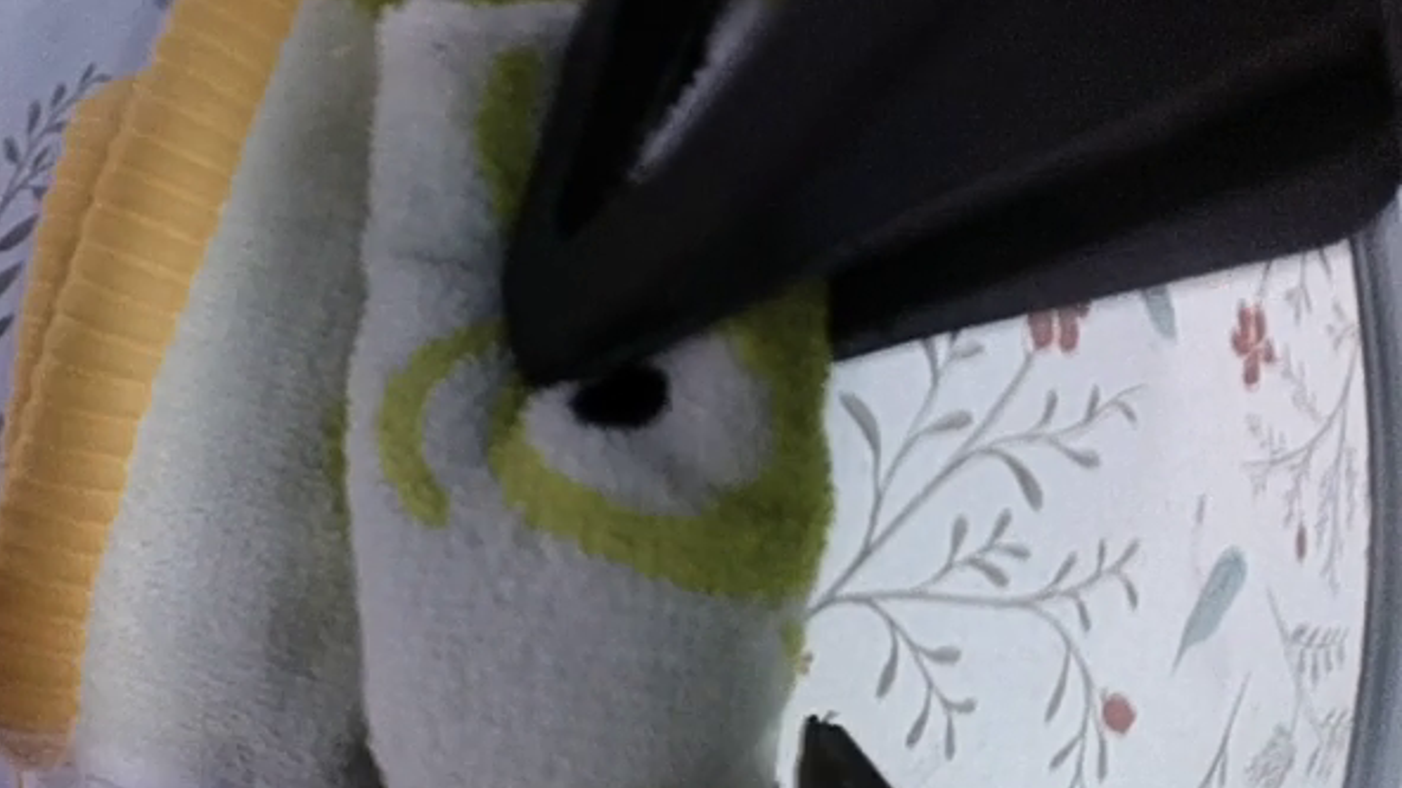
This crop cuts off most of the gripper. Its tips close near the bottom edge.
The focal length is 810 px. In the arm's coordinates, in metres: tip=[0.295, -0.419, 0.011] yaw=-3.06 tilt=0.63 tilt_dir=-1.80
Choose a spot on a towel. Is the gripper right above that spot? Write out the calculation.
Towel: pixel (162, 654)
Where the gripper would land: (640, 761)
Offset right in the image: about -0.055 m
Offset up in the image: about 0.017 m
Image right, in the arm's axes = (cos(yaw), sin(yaw)) = (cos(-3.06), sin(-3.06)) = (-0.997, -0.082)
Image up, in the arm's axes = (-sin(yaw), cos(yaw)) = (0.082, -0.997)
Move = offset right * image right + offset up * image up = -0.055 * (-0.997, -0.082) + 0.017 * (0.082, -0.997) = (0.056, -0.012) m
Target = tip + move = (0.295, -0.419) + (0.056, -0.012) = (0.351, -0.431) m
Length of the move = sqrt(0.056^2 + (-0.012)^2) = 0.057 m
Lined up (within 0.02 m)? 0.057 >= 0.02, so no
